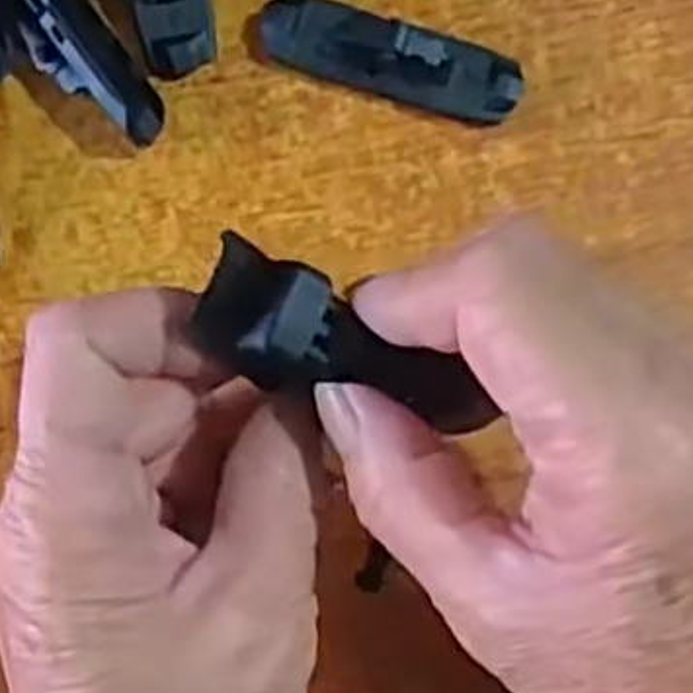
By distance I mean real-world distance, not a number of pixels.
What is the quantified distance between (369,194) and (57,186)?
0.291ft

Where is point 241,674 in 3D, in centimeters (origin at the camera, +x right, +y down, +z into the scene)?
(-2.0, 6.2, 21.8)

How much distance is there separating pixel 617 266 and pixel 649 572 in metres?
0.149

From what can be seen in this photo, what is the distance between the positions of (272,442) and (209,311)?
0.034 m

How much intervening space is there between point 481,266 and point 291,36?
0.504 ft

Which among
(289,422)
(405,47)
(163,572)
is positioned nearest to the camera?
(163,572)

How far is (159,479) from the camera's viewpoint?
26.0 cm

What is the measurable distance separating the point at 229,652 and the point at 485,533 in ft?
0.174

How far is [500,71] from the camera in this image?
1.093 feet

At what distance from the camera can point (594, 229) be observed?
0.335m

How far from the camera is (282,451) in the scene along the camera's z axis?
9.44 inches

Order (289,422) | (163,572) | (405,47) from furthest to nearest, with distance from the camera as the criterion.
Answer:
1. (405,47)
2. (289,422)
3. (163,572)

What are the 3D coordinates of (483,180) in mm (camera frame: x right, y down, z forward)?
(39, -47, 335)

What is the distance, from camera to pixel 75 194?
1.069ft

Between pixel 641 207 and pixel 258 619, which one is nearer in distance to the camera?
pixel 258 619

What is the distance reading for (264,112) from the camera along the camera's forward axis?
0.335 metres

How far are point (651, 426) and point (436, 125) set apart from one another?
0.538 ft

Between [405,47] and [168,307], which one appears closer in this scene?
[168,307]

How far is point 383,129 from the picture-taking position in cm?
33.7

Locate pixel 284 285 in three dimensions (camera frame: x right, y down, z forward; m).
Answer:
(-0.012, -0.012, 0.230)

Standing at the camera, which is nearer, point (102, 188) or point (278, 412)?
point (278, 412)

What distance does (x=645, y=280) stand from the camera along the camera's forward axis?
332mm

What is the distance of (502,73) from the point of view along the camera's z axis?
13.12 inches
